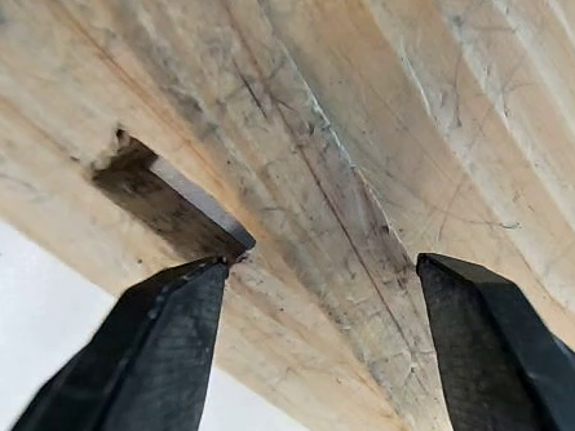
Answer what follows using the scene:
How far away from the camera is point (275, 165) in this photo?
0.307 ft

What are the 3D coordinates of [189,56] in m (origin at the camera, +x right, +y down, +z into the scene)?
(-0.020, -0.033, 0.088)

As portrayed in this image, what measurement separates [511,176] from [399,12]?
55mm

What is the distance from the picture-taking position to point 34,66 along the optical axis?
0.09 metres

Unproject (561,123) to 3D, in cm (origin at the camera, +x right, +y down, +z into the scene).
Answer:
(8.3, -2.8, 11.7)

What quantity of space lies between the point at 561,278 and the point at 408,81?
0.08 metres

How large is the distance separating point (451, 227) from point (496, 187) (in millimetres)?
18

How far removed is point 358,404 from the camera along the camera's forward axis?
0.11 metres

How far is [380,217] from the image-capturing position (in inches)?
3.88

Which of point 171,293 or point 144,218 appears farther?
point 144,218

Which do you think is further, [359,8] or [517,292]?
[359,8]

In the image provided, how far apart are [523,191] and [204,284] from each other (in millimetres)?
96

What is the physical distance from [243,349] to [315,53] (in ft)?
0.27

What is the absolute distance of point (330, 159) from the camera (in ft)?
0.31

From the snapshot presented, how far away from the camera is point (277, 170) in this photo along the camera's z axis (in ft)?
0.31

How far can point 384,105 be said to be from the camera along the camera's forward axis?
0.11m

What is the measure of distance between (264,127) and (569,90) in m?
0.10

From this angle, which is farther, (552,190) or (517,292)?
(552,190)

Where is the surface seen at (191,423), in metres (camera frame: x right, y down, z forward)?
(-0.019, 0.042, 0.077)

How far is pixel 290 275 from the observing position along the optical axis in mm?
97

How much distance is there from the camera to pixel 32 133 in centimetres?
9.1
